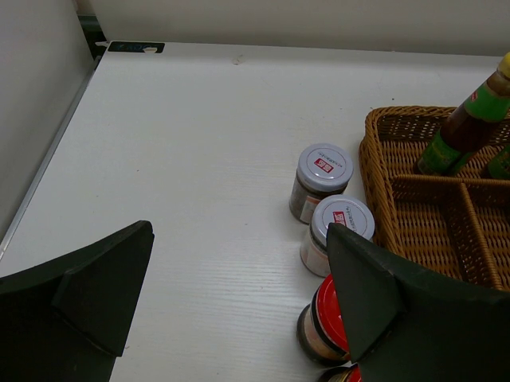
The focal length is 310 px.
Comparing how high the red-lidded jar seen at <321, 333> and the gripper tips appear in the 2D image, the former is lower.
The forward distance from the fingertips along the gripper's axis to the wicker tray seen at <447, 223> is 14.8 centimeters.
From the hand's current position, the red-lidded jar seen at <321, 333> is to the right.
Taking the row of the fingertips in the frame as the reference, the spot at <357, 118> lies above it.
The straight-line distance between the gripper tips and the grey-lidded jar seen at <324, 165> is 22.3 centimeters.
